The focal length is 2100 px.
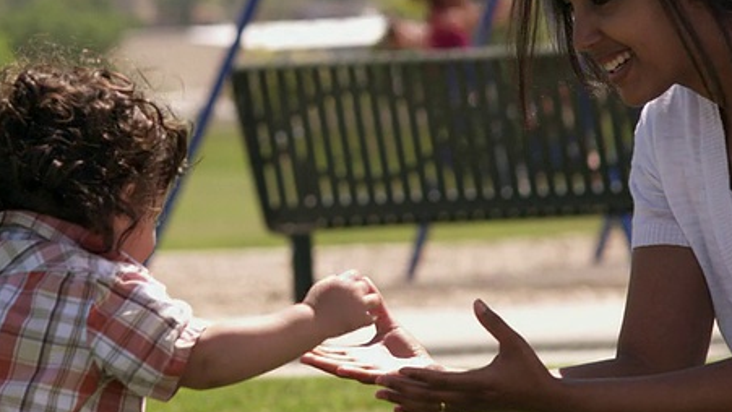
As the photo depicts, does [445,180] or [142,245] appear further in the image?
[445,180]

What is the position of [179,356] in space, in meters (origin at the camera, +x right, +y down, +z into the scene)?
(-0.27, 0.21, 2.99)

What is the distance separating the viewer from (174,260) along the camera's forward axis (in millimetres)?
11197

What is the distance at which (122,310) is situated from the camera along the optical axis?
2987 millimetres

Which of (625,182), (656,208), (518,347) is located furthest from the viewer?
(625,182)

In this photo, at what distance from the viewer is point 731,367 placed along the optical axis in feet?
8.76

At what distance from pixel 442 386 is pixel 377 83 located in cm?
580

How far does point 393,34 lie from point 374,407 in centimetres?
773

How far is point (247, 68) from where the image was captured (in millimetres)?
8004

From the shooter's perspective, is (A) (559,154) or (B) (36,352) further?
(A) (559,154)

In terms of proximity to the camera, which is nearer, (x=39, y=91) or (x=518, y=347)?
(x=518, y=347)

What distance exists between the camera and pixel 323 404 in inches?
232

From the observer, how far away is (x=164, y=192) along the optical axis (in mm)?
3212

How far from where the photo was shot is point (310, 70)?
823 centimetres

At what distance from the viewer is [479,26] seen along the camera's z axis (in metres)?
9.79

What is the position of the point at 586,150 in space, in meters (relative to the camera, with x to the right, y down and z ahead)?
(0.87, -0.22, 8.33)

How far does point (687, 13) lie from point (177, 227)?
13835mm

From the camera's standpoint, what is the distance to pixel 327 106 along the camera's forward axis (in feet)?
27.4

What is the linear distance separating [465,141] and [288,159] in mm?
702

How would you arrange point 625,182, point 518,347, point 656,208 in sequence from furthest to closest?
point 625,182 > point 656,208 > point 518,347

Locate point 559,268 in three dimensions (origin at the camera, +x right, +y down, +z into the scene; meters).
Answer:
(0.97, 0.31, 10.59)

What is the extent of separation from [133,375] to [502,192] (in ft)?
17.8

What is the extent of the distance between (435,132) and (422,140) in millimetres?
70
